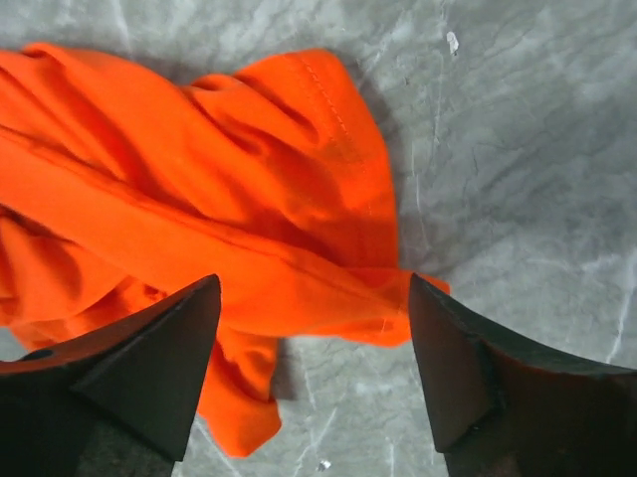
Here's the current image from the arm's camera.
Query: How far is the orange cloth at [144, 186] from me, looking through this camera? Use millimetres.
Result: approx. 196 mm
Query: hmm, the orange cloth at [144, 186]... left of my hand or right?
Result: left
